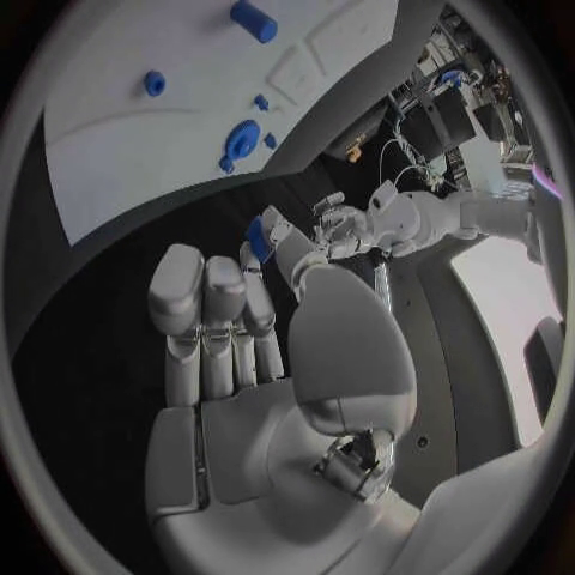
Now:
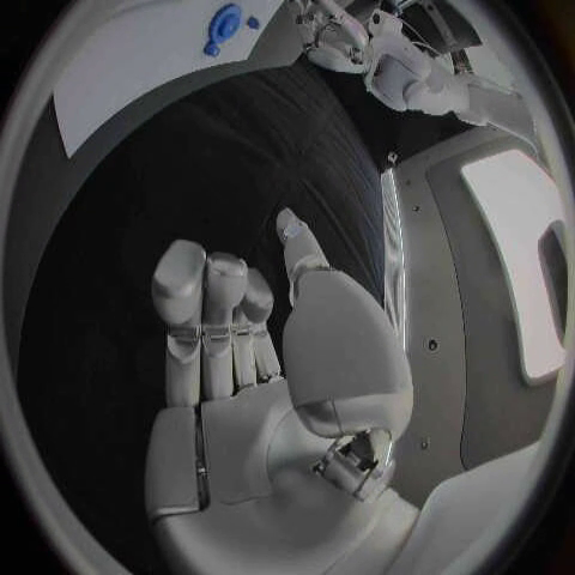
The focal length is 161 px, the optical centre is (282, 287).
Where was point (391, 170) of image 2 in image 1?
[383, 265]
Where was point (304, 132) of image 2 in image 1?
[306, 230]
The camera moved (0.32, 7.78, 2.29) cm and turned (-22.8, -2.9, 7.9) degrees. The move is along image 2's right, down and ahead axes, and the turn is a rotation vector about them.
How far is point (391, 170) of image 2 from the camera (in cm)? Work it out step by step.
Same point in image 1: (383, 265)
Lens distortion: too large to triangulate
Estimated depth: about 237.8 cm
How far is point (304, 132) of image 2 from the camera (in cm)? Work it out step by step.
Same point in image 1: (306, 230)
Lens distortion: too large to triangulate
Estimated depth: about 102.9 cm
